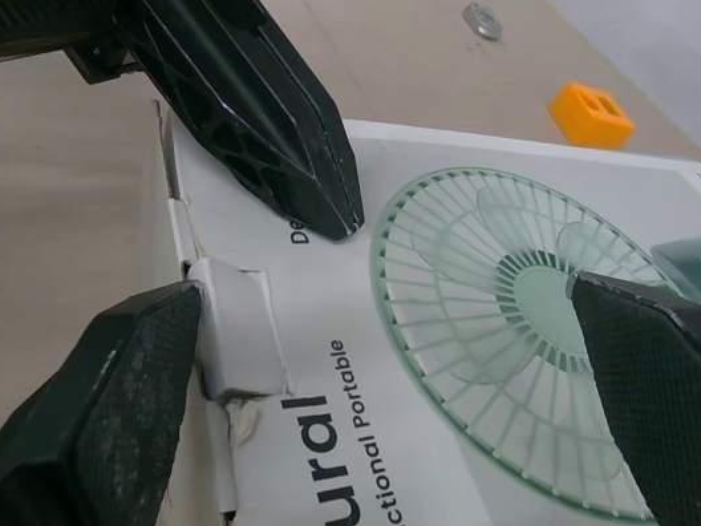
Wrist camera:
Can you tell me whether pixel [347, 15] or pixel [349, 77] is closer to the camera?
pixel [349, 77]
Can you tell me whether pixel [149, 509] or pixel [319, 308] is closer to the camera?
pixel [149, 509]
Can you tell me whether pixel [63, 31] or pixel [186, 365] is closer to the camera?
pixel [186, 365]
Tell me if pixel [98, 338] is beyond 99 mm from the camera. Answer yes or no.
no
